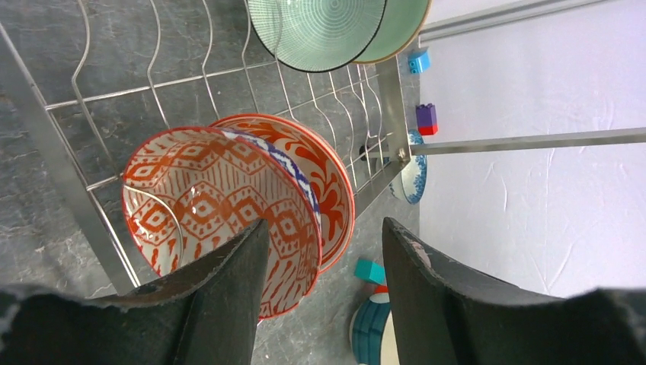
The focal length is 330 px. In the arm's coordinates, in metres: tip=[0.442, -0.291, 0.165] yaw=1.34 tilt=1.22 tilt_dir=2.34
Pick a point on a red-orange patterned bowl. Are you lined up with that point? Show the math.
Red-orange patterned bowl: at (288, 134)
Going straight down, the gripper lands at: (183, 216)
Gap right in the picture ~ 0.023 m
Gap up in the picture ~ 0.048 m
Picture right, in the arm's axes = (cos(yaw), sin(yaw)) = (cos(1.34), sin(1.34)) = (0.229, 0.973)
Picture up, in the arm's axes = (-sin(yaw), cos(yaw)) = (-0.973, 0.229)
Move = gap right * picture right + gap up * picture up = 0.023 * (0.229, 0.973) + 0.048 * (-0.973, 0.229) = (-0.041, 0.033) m
Target = tip + move = (0.442, -0.291) + (-0.041, 0.033) = (0.401, -0.258) m
Distance to move = sqrt((-0.041)**2 + 0.033**2) = 0.053 m
Lined up (within 0.02 m)? 0.053 >= 0.02, so no
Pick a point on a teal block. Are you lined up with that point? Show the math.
Teal block: at (369, 271)
Going straight down, the gripper lands at: (183, 216)
Gap right in the picture ~ 0.306 m
Gap up in the picture ~ -0.100 m
Picture right, in the arm's axes = (cos(yaw), sin(yaw)) = (cos(1.34), sin(1.34)) = (0.229, 0.973)
Picture up, in the arm's axes = (-sin(yaw), cos(yaw)) = (-0.973, 0.229)
Move = gap right * picture right + gap up * picture up = 0.306 * (0.229, 0.973) + (-0.100) * (-0.973, 0.229) = (0.167, 0.275) m
Target = tip + move = (0.442, -0.291) + (0.167, 0.275) = (0.609, -0.016) m
Distance to move = sqrt(0.167**2 + 0.275**2) = 0.322 m
Lined up (within 0.02 m)? 0.322 >= 0.02, so no
